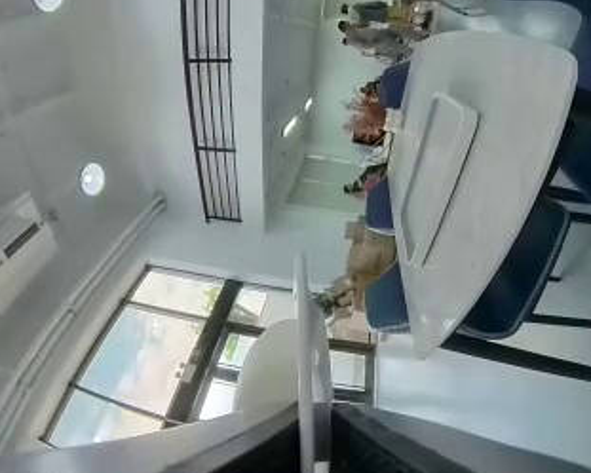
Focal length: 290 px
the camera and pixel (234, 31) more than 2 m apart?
yes
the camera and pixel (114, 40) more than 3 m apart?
yes
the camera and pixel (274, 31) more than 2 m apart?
yes
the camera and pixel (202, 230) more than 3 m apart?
yes
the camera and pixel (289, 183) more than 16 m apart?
no
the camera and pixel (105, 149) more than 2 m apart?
yes
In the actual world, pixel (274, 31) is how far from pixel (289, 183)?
about 3.41 m
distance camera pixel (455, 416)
about 1.48 m
